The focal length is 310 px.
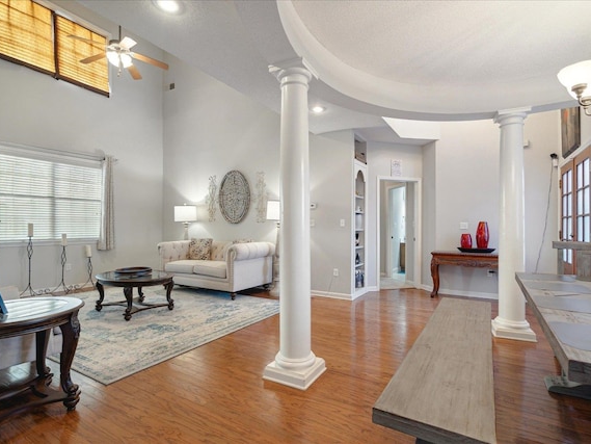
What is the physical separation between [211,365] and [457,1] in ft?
9.91

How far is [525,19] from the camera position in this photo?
6.36 feet

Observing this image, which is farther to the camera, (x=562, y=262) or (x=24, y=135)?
(x=24, y=135)

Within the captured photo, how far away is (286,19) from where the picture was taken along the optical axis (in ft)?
5.86

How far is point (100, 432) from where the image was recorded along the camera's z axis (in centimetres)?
172

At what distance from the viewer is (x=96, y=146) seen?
19.4 ft

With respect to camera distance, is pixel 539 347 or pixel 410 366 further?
pixel 539 347

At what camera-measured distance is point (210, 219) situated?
6299 mm

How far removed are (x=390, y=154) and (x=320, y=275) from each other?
240 centimetres

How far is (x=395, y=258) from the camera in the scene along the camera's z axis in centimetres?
759

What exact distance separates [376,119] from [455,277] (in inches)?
109

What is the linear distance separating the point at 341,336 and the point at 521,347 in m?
1.66

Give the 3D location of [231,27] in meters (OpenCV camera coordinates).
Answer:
(-0.40, -1.20, 1.94)

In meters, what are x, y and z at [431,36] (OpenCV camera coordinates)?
(0.97, -1.31, 2.15)

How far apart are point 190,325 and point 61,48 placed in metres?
5.42

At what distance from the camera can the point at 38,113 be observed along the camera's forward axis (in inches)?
205

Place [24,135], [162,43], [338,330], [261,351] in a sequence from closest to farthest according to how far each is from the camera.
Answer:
[162,43]
[261,351]
[338,330]
[24,135]

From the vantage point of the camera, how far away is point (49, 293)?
5.17m

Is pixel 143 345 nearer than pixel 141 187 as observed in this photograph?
Yes

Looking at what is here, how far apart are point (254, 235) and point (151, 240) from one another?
2.63 meters

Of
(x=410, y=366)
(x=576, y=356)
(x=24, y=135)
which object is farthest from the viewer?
(x=24, y=135)

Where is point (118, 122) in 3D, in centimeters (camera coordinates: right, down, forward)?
(-348, -197, 628)

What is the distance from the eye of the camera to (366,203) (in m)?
5.18
